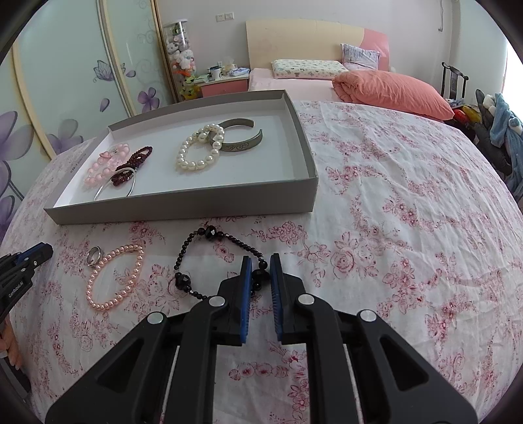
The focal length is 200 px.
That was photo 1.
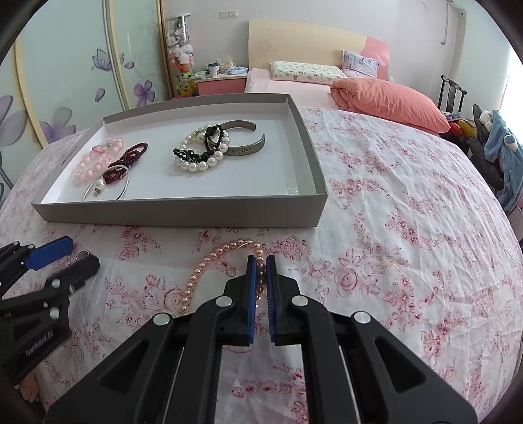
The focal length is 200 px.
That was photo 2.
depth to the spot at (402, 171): 200 mm
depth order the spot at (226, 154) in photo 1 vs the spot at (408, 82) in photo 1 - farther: The spot at (408, 82) in photo 1
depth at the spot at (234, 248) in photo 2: 139 mm
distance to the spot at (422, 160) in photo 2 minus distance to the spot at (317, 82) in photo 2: -1146 mm
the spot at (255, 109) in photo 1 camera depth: 275 mm
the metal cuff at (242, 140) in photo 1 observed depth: 227 mm
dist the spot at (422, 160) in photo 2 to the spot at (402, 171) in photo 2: 83 mm
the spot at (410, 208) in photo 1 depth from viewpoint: 147 mm
